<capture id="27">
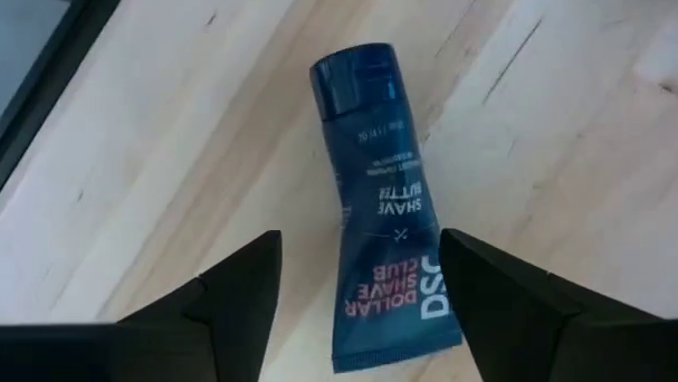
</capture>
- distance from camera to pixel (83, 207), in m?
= 0.150
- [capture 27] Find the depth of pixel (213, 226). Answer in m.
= 0.142
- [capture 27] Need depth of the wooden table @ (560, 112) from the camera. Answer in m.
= 0.127
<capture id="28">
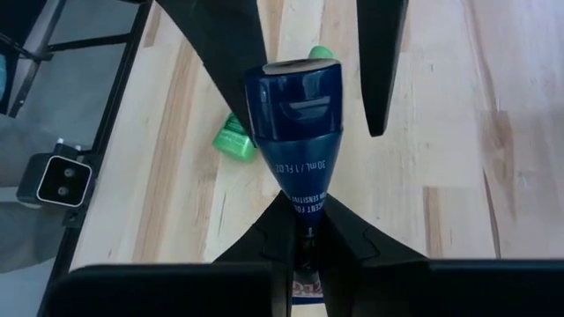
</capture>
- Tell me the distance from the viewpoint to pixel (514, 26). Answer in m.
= 0.249
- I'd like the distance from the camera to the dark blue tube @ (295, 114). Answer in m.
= 0.073
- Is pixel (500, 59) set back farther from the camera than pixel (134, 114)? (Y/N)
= N
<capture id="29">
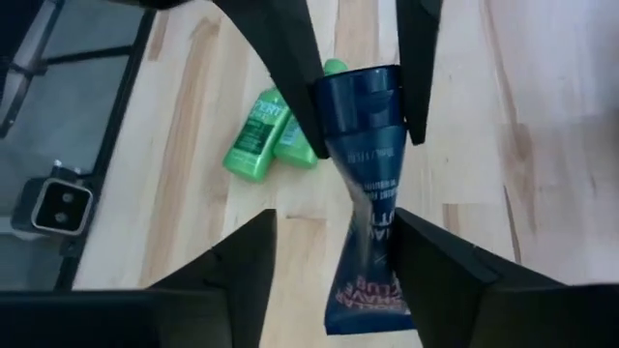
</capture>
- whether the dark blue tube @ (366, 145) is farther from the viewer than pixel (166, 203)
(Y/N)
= N
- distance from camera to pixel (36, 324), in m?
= 0.037
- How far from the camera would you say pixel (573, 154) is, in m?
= 0.225
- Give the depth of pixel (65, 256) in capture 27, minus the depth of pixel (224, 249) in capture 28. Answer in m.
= -0.093
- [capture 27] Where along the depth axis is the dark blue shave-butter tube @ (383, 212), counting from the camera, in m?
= 0.109
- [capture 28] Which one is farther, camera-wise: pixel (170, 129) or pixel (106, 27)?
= pixel (106, 27)
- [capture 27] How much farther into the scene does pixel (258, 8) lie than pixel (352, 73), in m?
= 0.037
